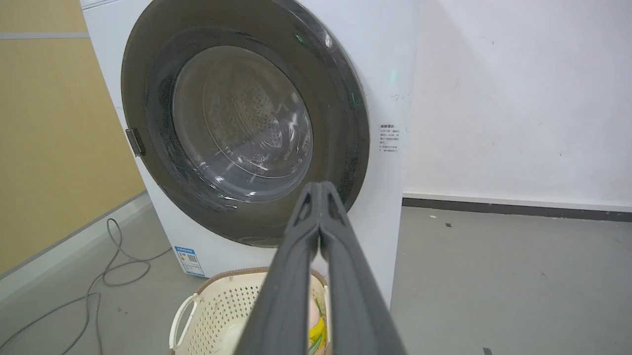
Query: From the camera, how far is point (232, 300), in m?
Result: About 0.596 m from the camera.
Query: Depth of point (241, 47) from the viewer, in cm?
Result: It's roughly 37.2 cm from the lens.
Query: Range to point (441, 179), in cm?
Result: About 90.6 cm from the camera.
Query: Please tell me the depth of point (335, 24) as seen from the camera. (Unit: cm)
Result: I'd estimate 33.8 cm.
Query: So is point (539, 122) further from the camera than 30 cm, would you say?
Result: Yep
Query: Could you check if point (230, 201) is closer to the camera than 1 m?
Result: Yep
